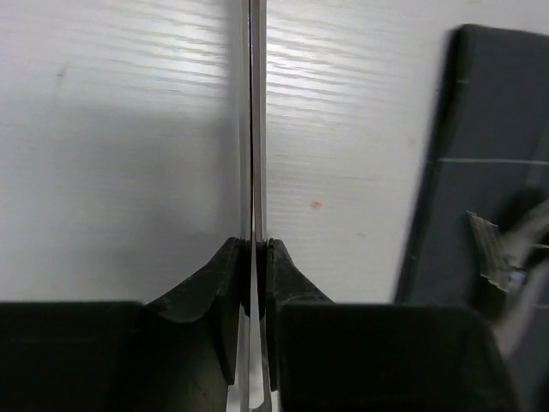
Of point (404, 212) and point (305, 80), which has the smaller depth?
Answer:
point (305, 80)
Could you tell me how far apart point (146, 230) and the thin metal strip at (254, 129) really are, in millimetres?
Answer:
63 mm
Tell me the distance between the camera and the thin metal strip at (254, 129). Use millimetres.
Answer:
140 mm
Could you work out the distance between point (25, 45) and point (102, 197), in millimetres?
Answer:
59 mm
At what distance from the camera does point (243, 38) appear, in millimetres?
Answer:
129 mm
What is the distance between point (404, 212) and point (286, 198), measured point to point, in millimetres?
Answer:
59 mm
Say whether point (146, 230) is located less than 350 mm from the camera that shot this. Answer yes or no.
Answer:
yes
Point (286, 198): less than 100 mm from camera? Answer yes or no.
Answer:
no
